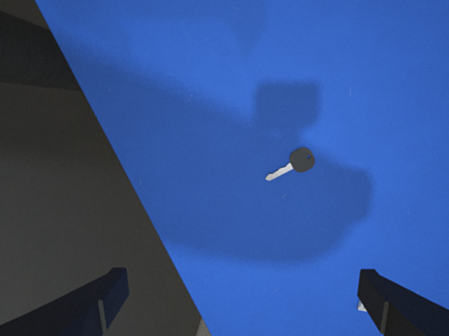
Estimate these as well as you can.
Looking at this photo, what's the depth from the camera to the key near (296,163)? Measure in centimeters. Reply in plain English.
Estimated at 31.0 centimetres.

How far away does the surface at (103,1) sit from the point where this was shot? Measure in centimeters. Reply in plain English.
The surface at (103,1) sits about 29.1 centimetres away.

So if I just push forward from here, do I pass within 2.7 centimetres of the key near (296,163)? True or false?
false

